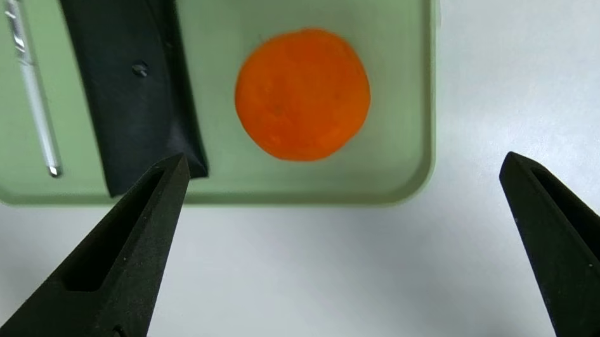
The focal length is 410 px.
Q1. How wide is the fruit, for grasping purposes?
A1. I'd estimate 2.8 in.

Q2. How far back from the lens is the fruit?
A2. 7.9 in.

